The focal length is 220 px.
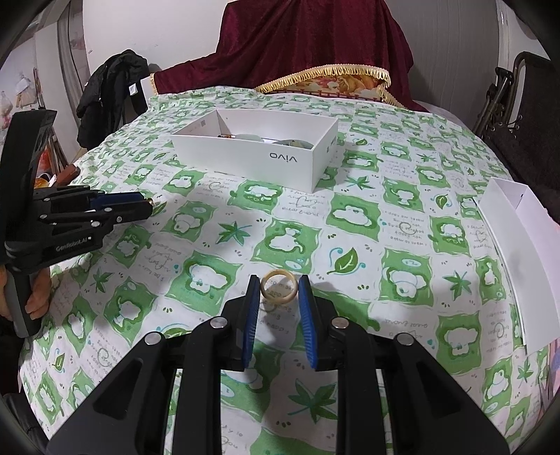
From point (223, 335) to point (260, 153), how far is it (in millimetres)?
163

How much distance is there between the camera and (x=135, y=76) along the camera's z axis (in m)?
0.670

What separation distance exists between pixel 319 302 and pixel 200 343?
56mm

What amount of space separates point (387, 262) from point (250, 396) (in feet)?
0.415

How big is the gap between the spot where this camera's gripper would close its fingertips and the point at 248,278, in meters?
0.025

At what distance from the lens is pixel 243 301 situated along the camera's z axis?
0.095m

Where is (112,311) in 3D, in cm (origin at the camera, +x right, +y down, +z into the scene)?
(-12.7, 6.4, 11.9)

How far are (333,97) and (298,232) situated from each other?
0.459 metres

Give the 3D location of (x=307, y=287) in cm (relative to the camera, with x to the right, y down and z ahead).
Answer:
(1.5, 3.0, 10.7)

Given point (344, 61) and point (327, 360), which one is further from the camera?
point (344, 61)

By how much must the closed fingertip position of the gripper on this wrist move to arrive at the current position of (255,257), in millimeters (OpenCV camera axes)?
(-18, -16, 25)

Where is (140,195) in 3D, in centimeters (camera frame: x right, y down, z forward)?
(-14.2, -3.4, 18.7)

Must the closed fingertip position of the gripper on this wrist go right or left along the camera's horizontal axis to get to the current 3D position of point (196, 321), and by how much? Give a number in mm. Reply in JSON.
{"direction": "left", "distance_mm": 53}

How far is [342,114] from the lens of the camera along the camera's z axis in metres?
0.341

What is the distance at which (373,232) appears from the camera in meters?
0.161

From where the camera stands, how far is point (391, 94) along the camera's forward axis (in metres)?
0.386

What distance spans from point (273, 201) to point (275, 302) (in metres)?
0.097

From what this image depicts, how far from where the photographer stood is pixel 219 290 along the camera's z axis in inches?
5.37

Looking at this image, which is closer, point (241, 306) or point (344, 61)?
point (241, 306)

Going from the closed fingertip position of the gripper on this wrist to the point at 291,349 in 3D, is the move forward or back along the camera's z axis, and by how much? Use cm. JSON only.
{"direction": "back", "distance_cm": 2.3}

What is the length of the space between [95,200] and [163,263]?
0.097m

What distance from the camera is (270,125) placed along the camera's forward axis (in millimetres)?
265

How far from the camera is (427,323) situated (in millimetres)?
105

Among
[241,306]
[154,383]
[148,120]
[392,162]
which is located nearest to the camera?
[154,383]

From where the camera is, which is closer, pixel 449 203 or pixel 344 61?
pixel 449 203

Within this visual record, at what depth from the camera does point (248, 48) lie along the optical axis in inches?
15.19

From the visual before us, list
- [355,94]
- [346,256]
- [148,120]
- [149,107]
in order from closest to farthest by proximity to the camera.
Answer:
[346,256], [355,94], [148,120], [149,107]
